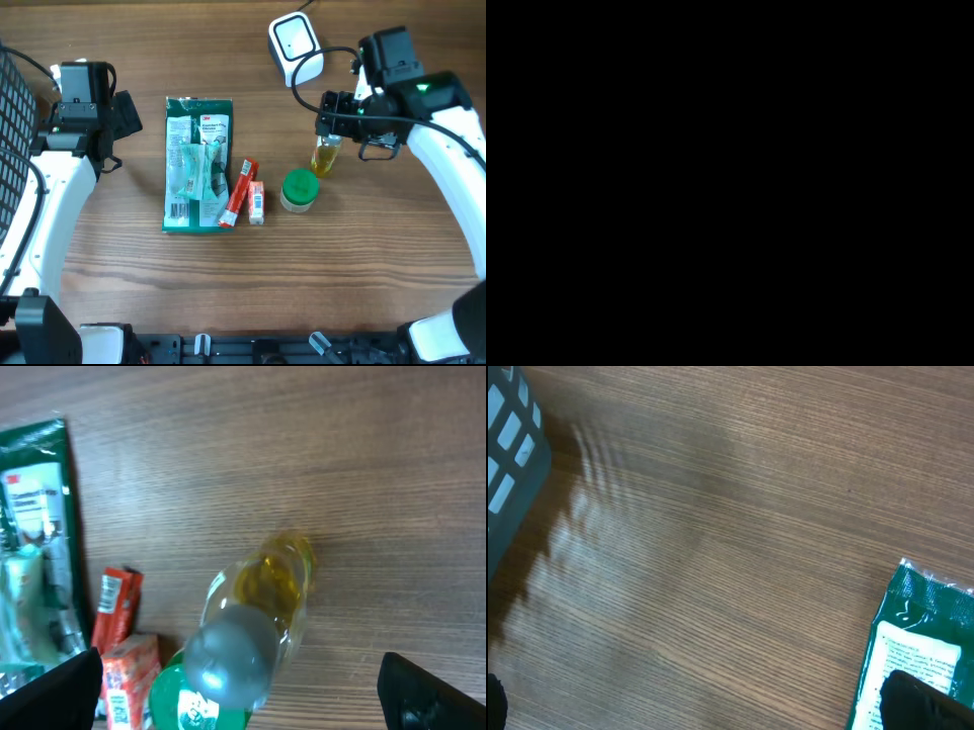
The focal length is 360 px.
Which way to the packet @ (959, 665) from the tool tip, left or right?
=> right
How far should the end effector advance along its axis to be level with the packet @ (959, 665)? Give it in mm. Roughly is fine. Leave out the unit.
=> 107
